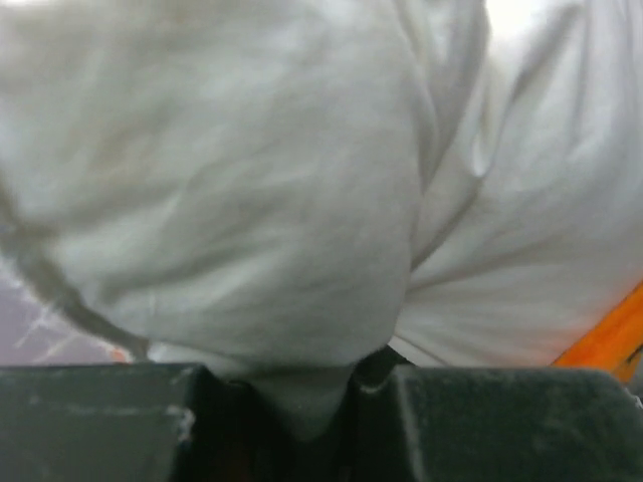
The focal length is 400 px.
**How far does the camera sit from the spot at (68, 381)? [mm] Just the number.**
33

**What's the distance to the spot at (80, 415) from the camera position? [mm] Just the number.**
31

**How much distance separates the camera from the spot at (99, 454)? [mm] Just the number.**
29

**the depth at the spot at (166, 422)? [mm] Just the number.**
31

